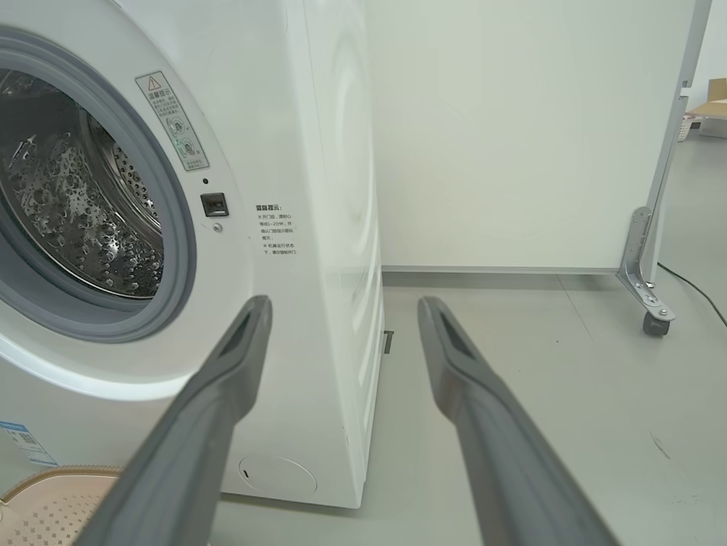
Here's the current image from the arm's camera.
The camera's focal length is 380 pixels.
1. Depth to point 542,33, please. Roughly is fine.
The depth is 73 centimeters.
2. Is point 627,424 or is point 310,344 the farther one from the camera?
It would be point 627,424.
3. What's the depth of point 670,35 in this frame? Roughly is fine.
Its depth is about 70 centimeters.
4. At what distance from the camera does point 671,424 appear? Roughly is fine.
Looks like 62 centimeters.
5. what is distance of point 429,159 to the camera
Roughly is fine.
85 centimeters or so.
